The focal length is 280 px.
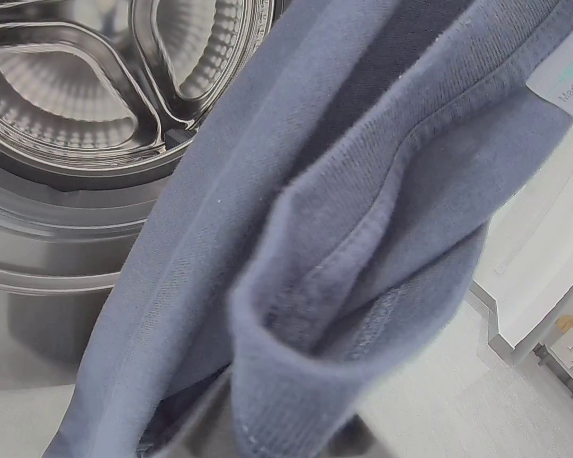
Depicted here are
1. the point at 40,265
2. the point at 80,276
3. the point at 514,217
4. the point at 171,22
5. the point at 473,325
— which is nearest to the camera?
the point at 40,265

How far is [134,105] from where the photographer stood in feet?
1.294

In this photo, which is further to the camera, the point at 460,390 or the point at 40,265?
the point at 460,390

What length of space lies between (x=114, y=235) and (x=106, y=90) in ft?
0.982

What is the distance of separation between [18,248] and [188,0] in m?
0.421

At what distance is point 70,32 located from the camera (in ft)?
0.854

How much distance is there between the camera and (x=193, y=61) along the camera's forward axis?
1.350ft

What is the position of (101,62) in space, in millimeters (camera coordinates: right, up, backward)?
(-278, 249, -317)

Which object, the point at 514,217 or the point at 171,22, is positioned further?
the point at 514,217

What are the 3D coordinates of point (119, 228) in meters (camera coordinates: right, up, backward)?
(-0.140, -0.001, -0.209)

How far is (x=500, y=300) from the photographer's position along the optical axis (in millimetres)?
1711

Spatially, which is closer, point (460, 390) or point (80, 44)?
point (80, 44)

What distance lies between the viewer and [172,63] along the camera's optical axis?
38.9 cm

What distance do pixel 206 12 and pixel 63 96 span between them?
27.0cm

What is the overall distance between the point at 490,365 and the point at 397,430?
987 mm

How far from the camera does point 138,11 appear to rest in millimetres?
293

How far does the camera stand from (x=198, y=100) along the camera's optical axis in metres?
0.468

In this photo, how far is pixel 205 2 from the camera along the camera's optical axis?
354 mm

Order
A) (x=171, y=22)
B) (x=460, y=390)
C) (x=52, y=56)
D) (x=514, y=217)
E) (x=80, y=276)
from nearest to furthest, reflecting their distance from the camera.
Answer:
(x=80, y=276)
(x=52, y=56)
(x=171, y=22)
(x=460, y=390)
(x=514, y=217)

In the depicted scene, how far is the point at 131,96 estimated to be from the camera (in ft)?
1.253

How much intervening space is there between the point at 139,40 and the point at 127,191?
0.927ft

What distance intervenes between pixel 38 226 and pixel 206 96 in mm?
404

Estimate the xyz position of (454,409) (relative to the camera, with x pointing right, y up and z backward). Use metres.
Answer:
(0.560, -0.607, -0.747)
